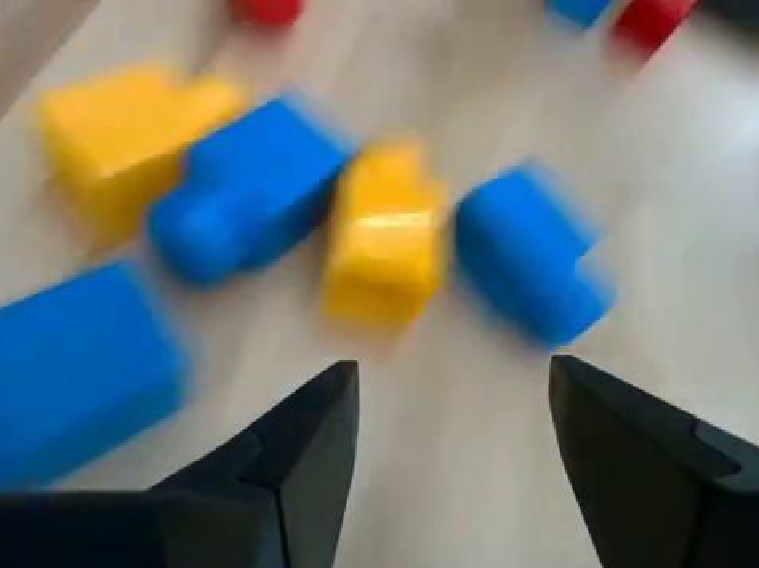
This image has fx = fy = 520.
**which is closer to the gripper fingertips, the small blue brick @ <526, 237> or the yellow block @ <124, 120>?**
the small blue brick

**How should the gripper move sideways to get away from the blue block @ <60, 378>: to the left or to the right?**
right

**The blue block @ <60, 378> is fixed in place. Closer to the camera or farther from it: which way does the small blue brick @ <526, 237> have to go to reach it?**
closer

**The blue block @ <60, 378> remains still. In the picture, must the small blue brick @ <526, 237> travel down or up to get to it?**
down

